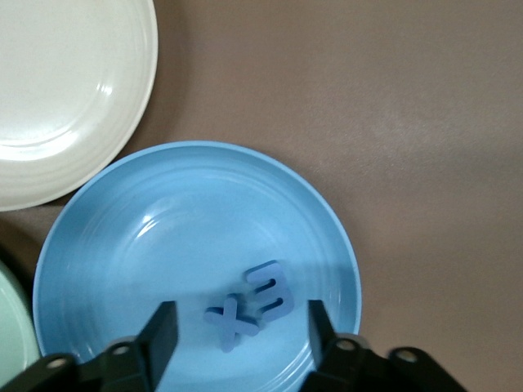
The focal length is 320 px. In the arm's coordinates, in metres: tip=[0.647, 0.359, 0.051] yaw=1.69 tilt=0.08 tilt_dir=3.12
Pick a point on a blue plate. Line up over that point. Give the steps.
Blue plate: at (173, 222)
Spot straight below the gripper: (245, 282)
Offset right in the picture ≈ -0.047 m
Offset up in the picture ≈ 0.042 m
Picture right, in the arm's axes = (cos(yaw), sin(yaw)) = (cos(1.69), sin(1.69)) = (-0.119, 0.993)
Picture up, in the arm's axes = (-sin(yaw), cos(yaw)) = (-0.993, -0.119)
Move = offset right · picture right + offset up · picture up = -0.047 · (-0.119, 0.993) + 0.042 · (-0.993, -0.119) = (-0.036, -0.052) m
Target = tip + move = (0.647, 0.359) + (-0.036, -0.052) = (0.611, 0.307) m
Distance to move = √((-0.036)² + (-0.052)²) = 0.063 m
Lined up to begin with (within 0.02 m)? 0.063 ≥ 0.02, so no
